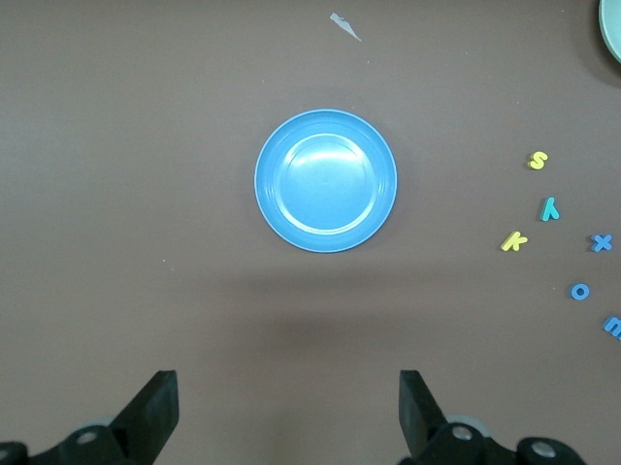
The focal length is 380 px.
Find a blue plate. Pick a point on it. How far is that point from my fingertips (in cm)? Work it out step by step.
Where the fingertips would meet: pixel (289, 378), depth ≈ 16.4 cm
Blue plate: pixel (326, 170), depth ≈ 53.5 cm
Ahead = object depth - fingertip depth = 53.5 - 16.4 = 37.1 cm
Right of the fingertips ≈ 2.9 cm
Down from the fingertips ≈ -15.7 cm
Straight-line distance = sqrt(ahead^2 + right^2 + down^2) = sqrt(37.1^2 + 2.9^2 + (-15.7)^2) = 40.4 cm
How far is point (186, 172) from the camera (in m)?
0.55
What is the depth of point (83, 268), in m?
0.57
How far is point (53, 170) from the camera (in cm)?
55.5
